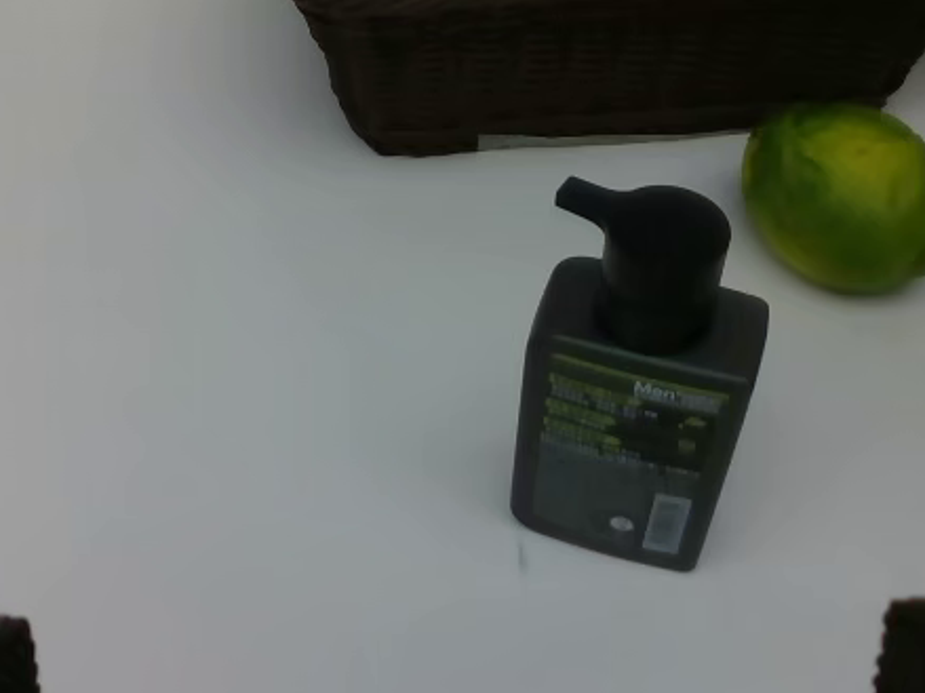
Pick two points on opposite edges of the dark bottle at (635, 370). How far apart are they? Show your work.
Actual size ≈ 6.1 cm
Opposite edges: (527, 349), (750, 393)
Size in pixels = √((750 − 527)² + (393 − 349)²) = 227 px
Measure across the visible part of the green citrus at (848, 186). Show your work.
Actual size ≈ 6.9 cm
Opposite edges: (848, 106), (848, 291)
Size in pixels = 291 − 106 = 185 px
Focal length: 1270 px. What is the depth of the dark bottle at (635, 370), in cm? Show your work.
Depth = focal length × actual size ÷ size in pixels = 1270 × 6.1 ÷ 227 = 34.1 cm
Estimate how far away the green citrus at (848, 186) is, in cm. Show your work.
Depth = focal length × actual size ÷ size in pixels = 1270 × 6.9 ÷ 185 = 47.4 cm
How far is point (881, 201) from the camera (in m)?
0.457
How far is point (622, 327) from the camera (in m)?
0.345
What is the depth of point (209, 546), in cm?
41.7
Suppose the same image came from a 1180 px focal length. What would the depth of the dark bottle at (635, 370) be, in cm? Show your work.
Depth = focal length × actual size ÷ size in pixels = 1180 × 6.1 ÷ 227 = 31.7 cm
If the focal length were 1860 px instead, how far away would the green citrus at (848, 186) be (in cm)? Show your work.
Depth = focal length × actual size ÷ size in pixels = 1860 × 6.9 ÷ 185 = 69.4 cm
